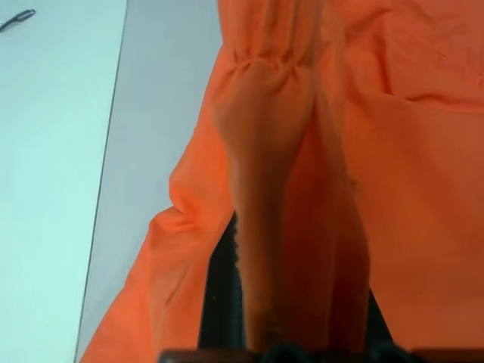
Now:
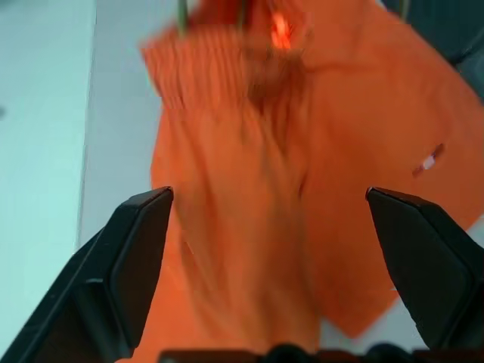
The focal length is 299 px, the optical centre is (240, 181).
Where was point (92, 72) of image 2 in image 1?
out of view
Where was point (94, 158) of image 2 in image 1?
[123, 86]
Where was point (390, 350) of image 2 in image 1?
on the gripper
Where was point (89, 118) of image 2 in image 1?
[121, 42]
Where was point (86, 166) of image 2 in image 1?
[114, 94]
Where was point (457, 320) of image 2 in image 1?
on the gripper
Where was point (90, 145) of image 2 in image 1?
[119, 72]
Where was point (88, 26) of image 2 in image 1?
out of view
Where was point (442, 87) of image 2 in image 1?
out of view
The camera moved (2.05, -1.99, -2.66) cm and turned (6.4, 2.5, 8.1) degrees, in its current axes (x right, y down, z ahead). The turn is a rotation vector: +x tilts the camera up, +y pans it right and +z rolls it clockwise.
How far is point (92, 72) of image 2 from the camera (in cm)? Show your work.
Same point in image 1: out of view, so can't triangulate
Depth ≈ 41.5 cm
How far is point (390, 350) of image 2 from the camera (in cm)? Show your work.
Same point in image 1: it moves with the camera, so can't triangulate
Depth ≈ 5.6 cm
